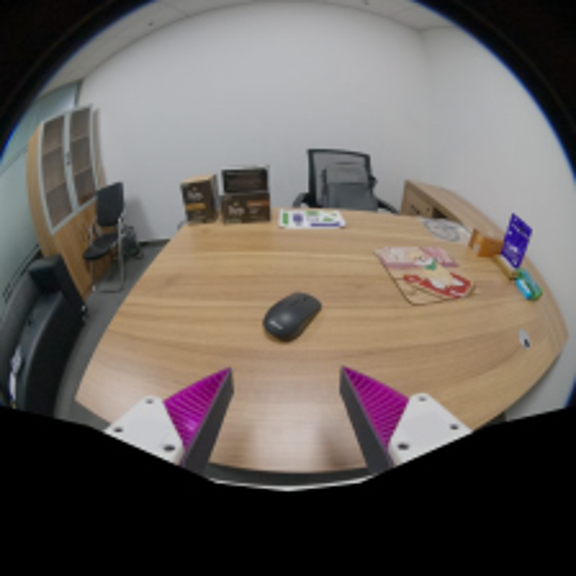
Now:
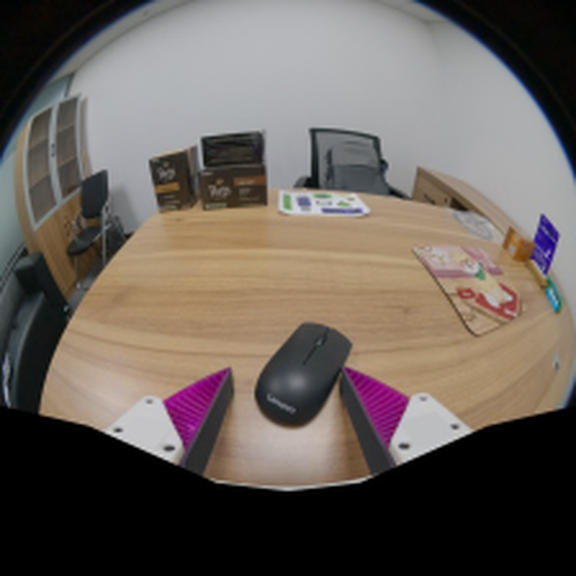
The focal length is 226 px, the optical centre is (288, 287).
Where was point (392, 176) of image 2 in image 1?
[382, 189]
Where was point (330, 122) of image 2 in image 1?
[326, 141]
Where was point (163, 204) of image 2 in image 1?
[191, 218]
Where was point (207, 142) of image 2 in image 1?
[226, 174]
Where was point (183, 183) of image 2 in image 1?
[208, 203]
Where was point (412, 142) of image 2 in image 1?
[403, 156]
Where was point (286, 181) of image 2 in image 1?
[287, 198]
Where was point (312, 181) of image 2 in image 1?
[310, 196]
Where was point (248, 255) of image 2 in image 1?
[258, 255]
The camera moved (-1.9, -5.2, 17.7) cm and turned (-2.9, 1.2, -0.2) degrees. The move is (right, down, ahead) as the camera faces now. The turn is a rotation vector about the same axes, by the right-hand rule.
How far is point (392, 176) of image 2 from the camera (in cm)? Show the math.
Match in image 1: (382, 189)
Lens distortion: too large to triangulate
Depth ≈ 145.9 cm
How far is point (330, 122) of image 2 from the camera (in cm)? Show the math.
Match in image 1: (326, 141)
Lens distortion: too large to triangulate
Depth ≈ 123.4 cm
